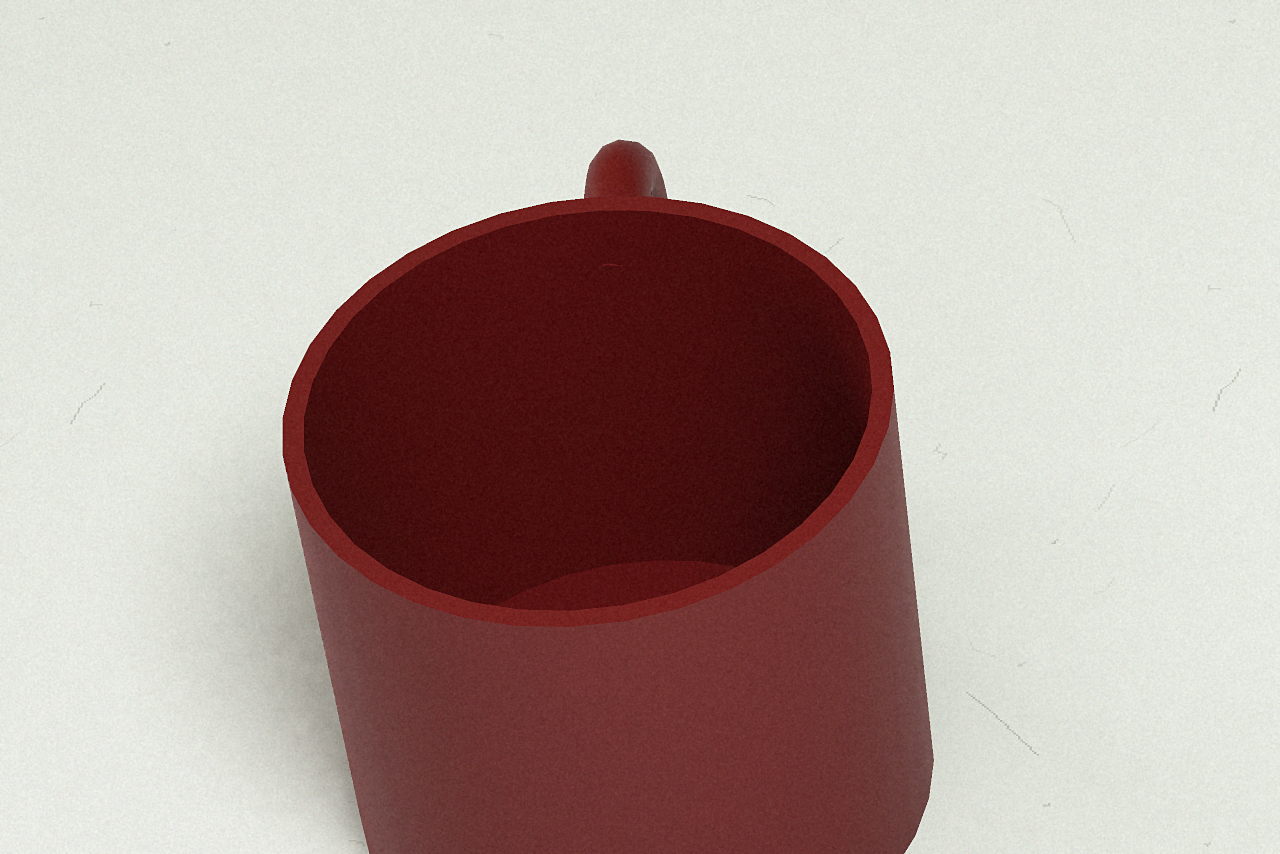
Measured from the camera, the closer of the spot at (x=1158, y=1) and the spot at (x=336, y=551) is the spot at (x=336, y=551).
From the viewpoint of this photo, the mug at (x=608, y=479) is 84.0 centimeters away.
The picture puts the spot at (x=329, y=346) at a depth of 78.8 centimeters.
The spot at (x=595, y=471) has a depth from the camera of 83.9 centimeters.
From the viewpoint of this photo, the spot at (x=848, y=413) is 80.2 centimeters away.
